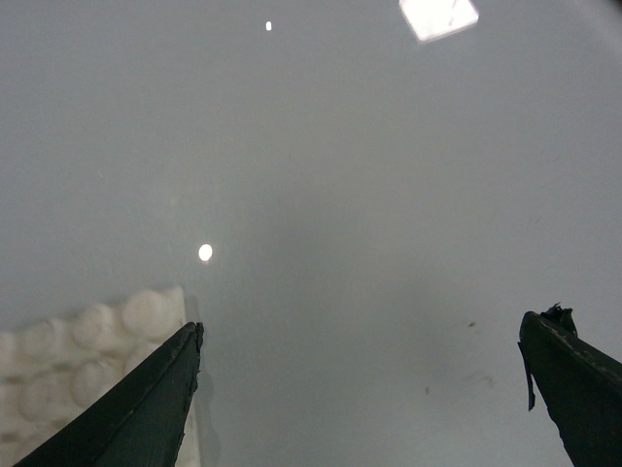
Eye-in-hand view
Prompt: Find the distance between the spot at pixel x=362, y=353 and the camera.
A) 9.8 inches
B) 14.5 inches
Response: A

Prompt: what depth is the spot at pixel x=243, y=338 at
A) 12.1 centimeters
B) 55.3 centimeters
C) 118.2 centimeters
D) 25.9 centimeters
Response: D

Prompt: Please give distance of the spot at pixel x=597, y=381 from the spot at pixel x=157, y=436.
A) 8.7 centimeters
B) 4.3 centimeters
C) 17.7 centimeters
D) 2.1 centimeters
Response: A

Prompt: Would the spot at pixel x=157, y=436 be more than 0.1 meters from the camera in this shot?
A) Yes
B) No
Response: B

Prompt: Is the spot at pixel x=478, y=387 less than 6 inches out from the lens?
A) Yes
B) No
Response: B

